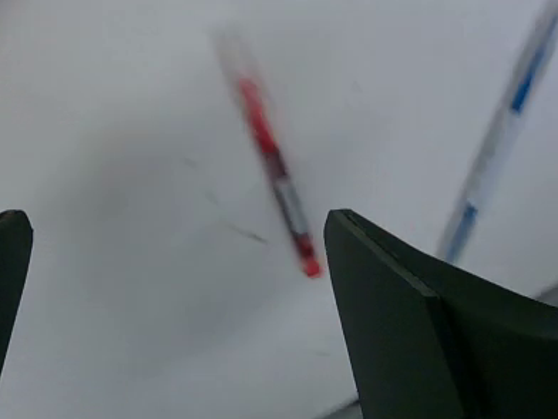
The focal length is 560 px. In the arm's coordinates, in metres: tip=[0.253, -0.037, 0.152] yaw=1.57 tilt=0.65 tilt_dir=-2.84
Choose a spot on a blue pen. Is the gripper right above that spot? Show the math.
Blue pen: pixel (540, 46)
Where the gripper would land: (246, 121)
Offset right in the image: about 0.129 m
Offset up in the image: about 0.039 m
Image right, in the arm's axes = (cos(yaw), sin(yaw)) = (cos(1.57), sin(1.57)) = (0.001, 1.000)
Image up, in the arm's axes = (-sin(yaw), cos(yaw)) = (-1.000, 0.001)
Move = offset right * image right + offset up * image up = 0.129 * (0.001, 1.000) + 0.039 * (-1.000, 0.001) = (-0.039, 0.129) m
Goal = tip + move = (0.253, -0.037) + (-0.039, 0.129) = (0.214, 0.092) m
Length of the move = sqrt((-0.039)^2 + 0.129^2) = 0.135 m
Lined up (within 0.02 m)? 0.135 >= 0.02, so no
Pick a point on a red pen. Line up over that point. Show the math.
Red pen: pixel (242, 74)
Where the gripper would land: (246, 121)
Offset right in the image: about -0.002 m
Offset up in the image: about 0.023 m
Image right, in the arm's axes = (cos(yaw), sin(yaw)) = (cos(1.57), sin(1.57)) = (0.001, 1.000)
Image up, in the arm's axes = (-sin(yaw), cos(yaw)) = (-1.000, 0.001)
Move = offset right * image right + offset up * image up = -0.002 * (0.001, 1.000) + 0.023 * (-1.000, 0.001) = (-0.023, -0.002) m
Goal = tip + move = (0.253, -0.037) + (-0.023, -0.002) = (0.230, -0.039) m
Length of the move = sqrt((-0.023)^2 + (-0.002)^2) = 0.023 m
Already lined up (within 0.02 m)? 0.023 >= 0.02, so no
